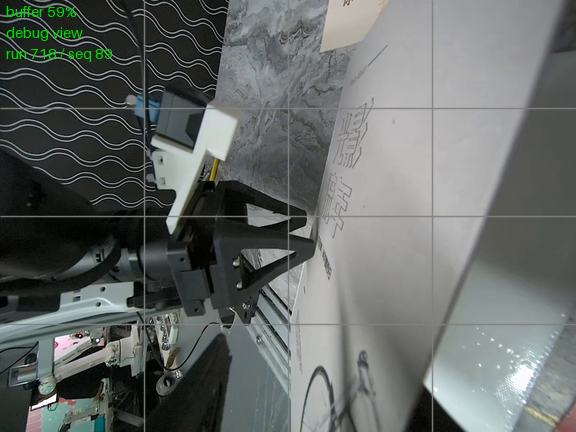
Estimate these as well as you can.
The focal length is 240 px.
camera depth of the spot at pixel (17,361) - 68.4 cm
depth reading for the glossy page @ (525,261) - 14.1 cm
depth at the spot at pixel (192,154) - 16.1 cm
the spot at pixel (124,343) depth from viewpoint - 112.8 cm
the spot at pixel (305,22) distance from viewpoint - 31.4 cm
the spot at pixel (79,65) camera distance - 47.6 cm
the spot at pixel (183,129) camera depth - 15.5 cm
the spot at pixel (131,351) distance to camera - 112.1 cm
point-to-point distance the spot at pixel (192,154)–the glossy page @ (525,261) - 21.9 cm
